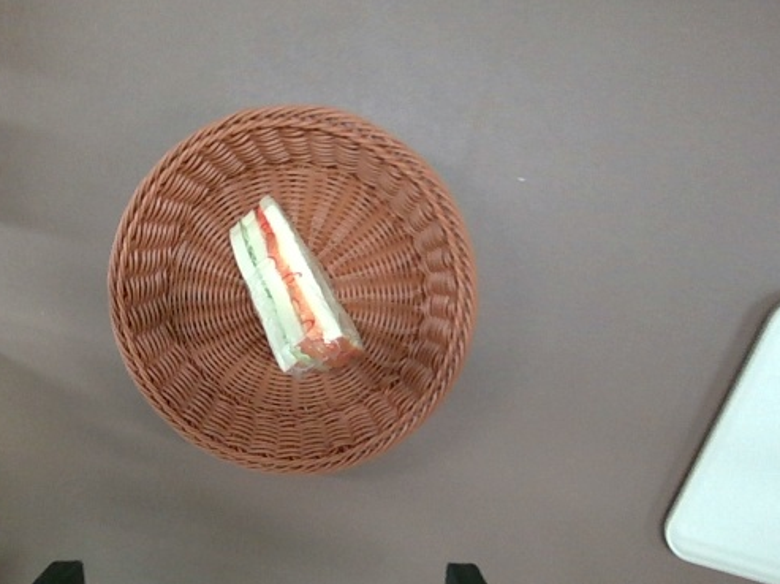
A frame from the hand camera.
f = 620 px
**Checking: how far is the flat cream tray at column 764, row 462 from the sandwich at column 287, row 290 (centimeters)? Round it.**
It's about 47 centimeters.

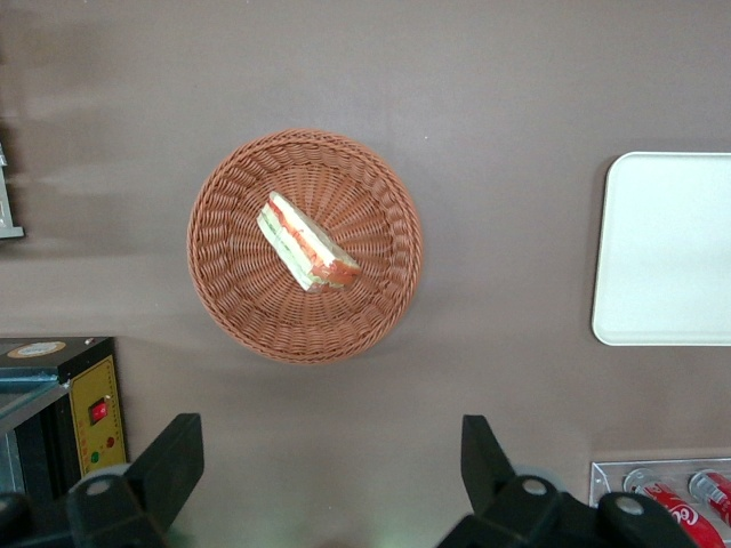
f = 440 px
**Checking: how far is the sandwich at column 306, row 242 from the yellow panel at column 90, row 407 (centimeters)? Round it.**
It's about 36 centimeters.

